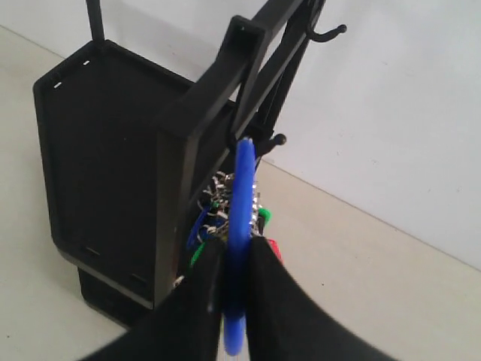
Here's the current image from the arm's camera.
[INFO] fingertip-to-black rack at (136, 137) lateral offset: left: 0.10 m
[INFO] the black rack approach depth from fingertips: 0.26 m
